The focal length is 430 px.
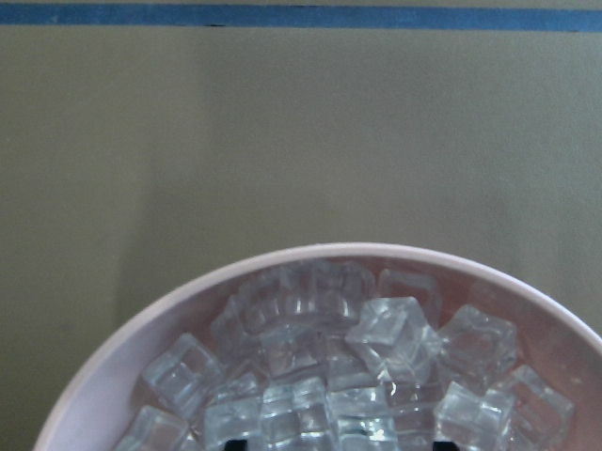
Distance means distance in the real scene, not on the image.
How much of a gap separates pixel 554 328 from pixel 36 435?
25.3cm

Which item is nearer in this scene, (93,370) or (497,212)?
(93,370)

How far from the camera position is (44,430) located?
0.13 m

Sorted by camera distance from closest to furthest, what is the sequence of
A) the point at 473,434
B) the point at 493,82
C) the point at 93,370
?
the point at 93,370 < the point at 473,434 < the point at 493,82

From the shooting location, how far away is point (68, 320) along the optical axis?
0.737ft

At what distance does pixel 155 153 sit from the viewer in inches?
8.49

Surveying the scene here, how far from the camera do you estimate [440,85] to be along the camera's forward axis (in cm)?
21.1

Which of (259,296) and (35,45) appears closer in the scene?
(259,296)

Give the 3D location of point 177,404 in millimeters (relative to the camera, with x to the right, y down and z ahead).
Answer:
(-50, 72, 173)

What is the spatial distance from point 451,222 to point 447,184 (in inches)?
0.75

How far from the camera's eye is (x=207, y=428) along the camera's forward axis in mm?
171

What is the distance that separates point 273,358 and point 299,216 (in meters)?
0.07

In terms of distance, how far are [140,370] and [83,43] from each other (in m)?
0.16

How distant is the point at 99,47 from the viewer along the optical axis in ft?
0.69

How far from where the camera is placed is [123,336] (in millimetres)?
121

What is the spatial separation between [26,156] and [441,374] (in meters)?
0.22

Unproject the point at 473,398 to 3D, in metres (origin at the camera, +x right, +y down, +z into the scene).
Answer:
(0.063, 0.065, 0.160)

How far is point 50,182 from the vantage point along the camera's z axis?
218 millimetres

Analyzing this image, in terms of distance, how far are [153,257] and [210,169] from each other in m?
0.05

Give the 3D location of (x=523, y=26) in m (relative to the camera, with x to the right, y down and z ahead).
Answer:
(0.106, -0.095, 0.208)

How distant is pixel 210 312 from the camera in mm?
178

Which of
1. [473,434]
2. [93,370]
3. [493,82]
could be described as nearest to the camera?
[93,370]

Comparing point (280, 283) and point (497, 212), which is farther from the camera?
point (497, 212)
